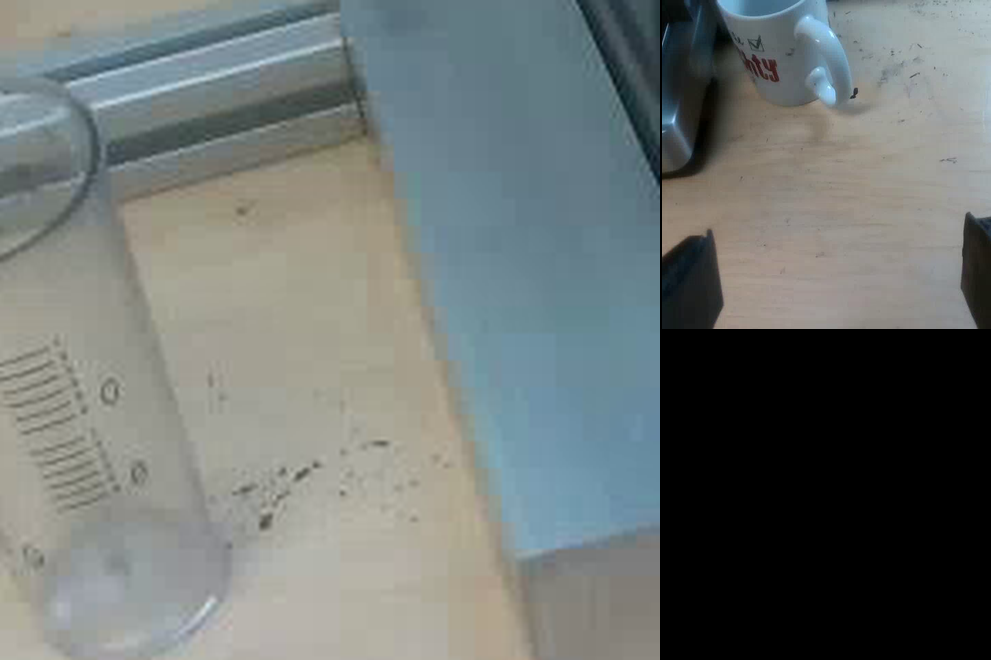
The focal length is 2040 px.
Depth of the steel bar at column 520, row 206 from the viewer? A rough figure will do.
I'd estimate 414 mm.
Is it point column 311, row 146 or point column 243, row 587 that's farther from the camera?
The more distant is point column 311, row 146.
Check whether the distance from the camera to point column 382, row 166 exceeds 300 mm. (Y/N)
Y
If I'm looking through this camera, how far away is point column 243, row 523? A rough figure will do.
It's 438 mm away.
